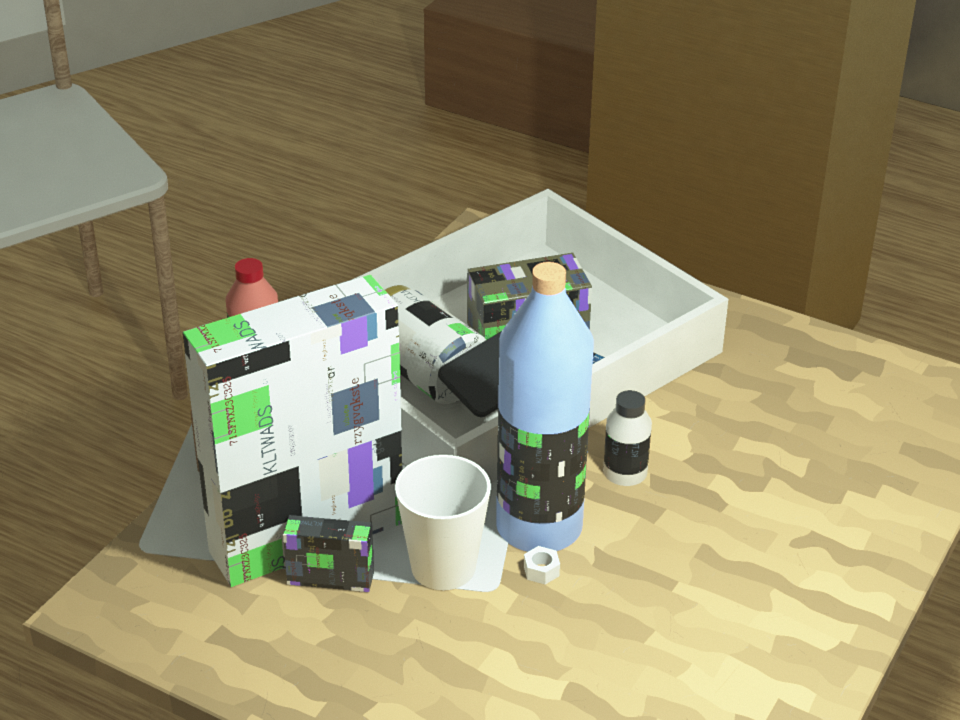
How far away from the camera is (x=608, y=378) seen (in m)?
1.879

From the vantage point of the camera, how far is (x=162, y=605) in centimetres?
168.6

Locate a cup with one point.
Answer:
[446,538]

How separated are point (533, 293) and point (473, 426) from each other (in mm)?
331

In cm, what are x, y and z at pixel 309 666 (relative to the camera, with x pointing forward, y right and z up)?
(162.6, -15.8, -28.4)

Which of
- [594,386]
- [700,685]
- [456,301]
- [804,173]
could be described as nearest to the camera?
[700,685]

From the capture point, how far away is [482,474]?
167.9 cm

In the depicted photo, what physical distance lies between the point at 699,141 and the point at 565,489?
1.324 metres

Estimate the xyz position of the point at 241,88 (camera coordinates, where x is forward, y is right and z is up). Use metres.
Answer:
(4.099, -0.558, 0.635)

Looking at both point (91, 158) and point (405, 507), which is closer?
point (405, 507)

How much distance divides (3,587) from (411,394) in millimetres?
1156

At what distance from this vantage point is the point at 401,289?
195.5 centimetres

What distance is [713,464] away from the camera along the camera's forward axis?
1.855 metres

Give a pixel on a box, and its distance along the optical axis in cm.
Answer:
(329, 553), 167.4 cm

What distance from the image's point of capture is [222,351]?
5.092 ft

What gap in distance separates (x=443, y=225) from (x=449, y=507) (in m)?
1.968

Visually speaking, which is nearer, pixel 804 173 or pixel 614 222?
pixel 804 173

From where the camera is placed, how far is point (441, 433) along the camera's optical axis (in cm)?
177.4

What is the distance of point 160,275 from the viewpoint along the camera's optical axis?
3019 millimetres
